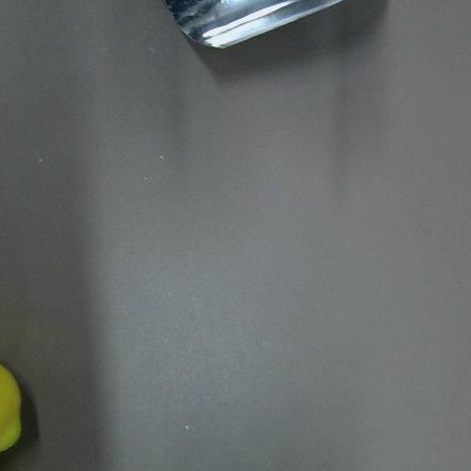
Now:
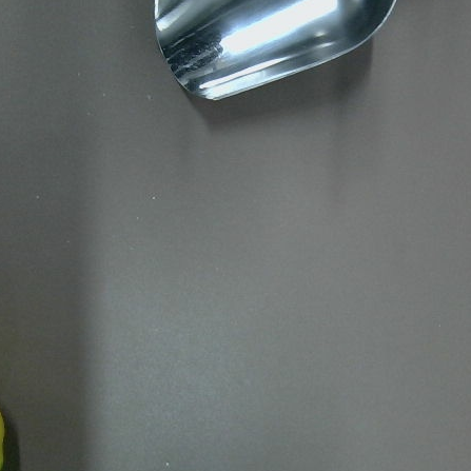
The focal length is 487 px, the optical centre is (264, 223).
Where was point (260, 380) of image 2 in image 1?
[278, 342]
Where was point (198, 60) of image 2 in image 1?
[202, 7]
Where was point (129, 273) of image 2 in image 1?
[139, 236]
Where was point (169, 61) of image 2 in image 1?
[171, 9]
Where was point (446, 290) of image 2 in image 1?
[467, 244]
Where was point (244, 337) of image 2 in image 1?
[260, 298]
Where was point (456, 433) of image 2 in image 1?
out of view
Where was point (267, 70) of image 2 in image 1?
[274, 14]
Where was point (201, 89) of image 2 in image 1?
[206, 37]
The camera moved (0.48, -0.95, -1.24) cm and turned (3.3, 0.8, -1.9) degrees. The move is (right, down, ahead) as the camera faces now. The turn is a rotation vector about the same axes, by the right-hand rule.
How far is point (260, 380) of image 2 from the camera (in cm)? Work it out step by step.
Match in image 1: (278, 342)
Lens distortion: small
With the camera's turn undone = (278, 342) rotated by (-3.3, -0.8, 1.9) degrees = (267, 372)
Parallax in y = 372 - 380 = -8 px, too small to triangulate
Depth ≈ 34.1 cm
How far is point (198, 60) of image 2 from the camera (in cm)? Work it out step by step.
Match in image 1: (202, 7)
Lens distortion: small
With the camera's turn undone = (202, 7) rotated by (-3.3, -0.8, 1.9) degrees = (203, 37)
Parallax in y = 37 - 60 = -23 px
Pixels from centre = 37 - 223 = -186 px
Depth = (focal length · move down - pixels from centre · move ahead) / parallax = (487 · (-0.95) - (-186) · (-1.24)) / (-23) = (-462.65 - 230.64) / (-23) = -693.29 / (-23) = 30.1 cm
